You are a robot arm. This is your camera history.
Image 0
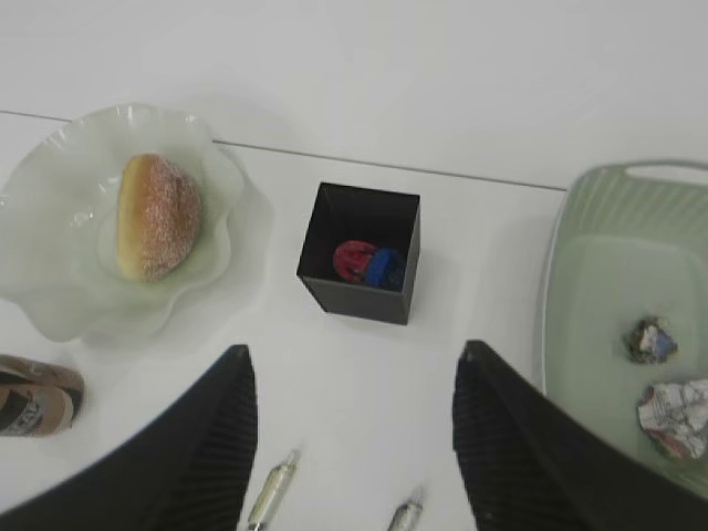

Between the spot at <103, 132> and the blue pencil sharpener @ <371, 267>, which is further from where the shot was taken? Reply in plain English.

The spot at <103, 132>.

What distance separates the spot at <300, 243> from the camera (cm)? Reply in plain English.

About 48.5 centimetres from the camera.

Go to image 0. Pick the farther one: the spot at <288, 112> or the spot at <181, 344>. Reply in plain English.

That would be the spot at <288, 112>.

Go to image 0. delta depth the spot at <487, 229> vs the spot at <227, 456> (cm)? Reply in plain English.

It's 37.2 centimetres farther away.

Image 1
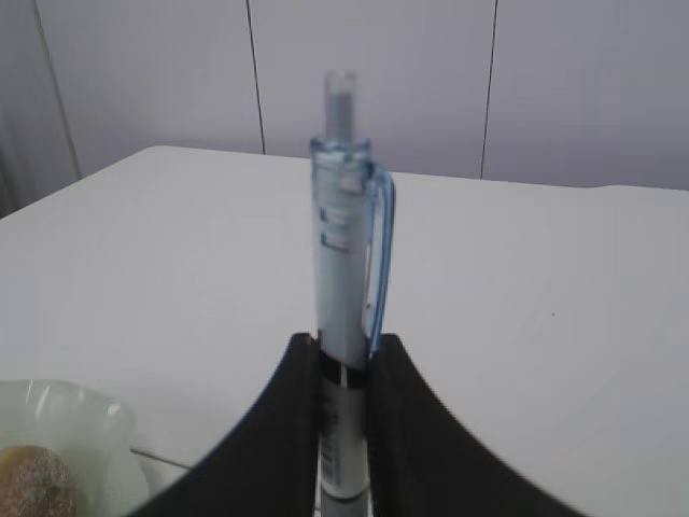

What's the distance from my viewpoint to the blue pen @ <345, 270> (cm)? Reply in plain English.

Around 9.8 centimetres.

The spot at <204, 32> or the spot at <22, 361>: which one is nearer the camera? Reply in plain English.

The nearer one is the spot at <22, 361>.

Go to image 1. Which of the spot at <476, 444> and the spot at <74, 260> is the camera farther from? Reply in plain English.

The spot at <74, 260> is deeper.

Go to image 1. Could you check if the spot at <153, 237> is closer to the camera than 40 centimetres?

No.

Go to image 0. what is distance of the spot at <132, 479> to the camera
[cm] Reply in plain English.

I'd say 7.1 centimetres.

